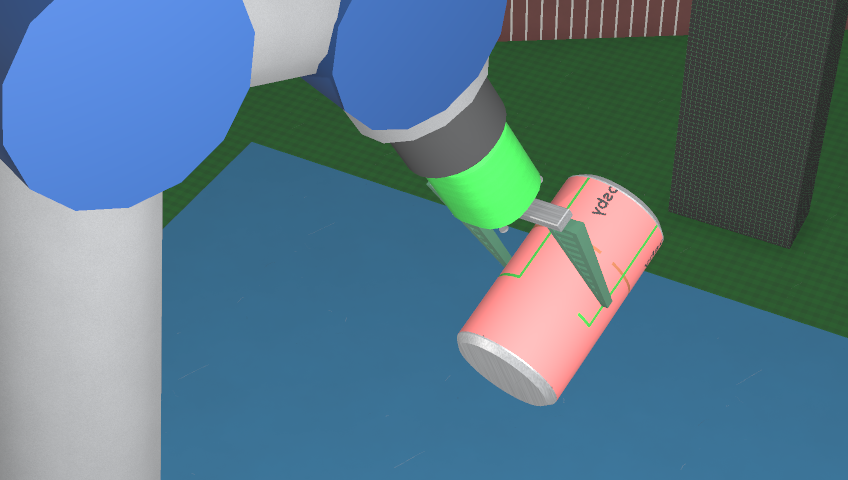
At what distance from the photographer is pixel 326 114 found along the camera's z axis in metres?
2.916

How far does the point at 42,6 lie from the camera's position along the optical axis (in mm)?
465

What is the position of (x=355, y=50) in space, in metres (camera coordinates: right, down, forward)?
(-0.029, -0.079, 0.621)

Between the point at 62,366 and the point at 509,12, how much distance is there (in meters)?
2.546

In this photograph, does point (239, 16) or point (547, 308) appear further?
point (547, 308)

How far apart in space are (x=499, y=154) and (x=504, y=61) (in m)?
2.331

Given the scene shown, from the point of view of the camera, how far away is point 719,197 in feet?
8.503

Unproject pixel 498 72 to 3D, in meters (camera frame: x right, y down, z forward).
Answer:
(0.151, -0.340, 3.013)

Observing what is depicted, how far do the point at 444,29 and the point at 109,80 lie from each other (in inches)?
7.76

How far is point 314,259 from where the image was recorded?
1.417 m

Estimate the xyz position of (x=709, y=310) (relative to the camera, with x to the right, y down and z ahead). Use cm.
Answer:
(26.0, 6.4, 135.4)

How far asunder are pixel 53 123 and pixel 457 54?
0.227 metres

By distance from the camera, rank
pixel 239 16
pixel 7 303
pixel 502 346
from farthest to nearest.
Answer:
pixel 502 346, pixel 7 303, pixel 239 16

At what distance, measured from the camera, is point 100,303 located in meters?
0.567

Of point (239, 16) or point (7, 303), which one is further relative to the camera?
point (7, 303)

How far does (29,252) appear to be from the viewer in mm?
548

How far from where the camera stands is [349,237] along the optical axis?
4.725 feet

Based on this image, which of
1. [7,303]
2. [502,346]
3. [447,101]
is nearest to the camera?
[7,303]

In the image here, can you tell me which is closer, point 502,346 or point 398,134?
point 398,134

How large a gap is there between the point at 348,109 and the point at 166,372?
2.362 ft

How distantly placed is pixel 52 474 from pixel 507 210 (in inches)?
10.52

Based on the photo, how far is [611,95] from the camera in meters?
2.945

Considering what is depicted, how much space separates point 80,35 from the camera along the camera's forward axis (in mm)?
477
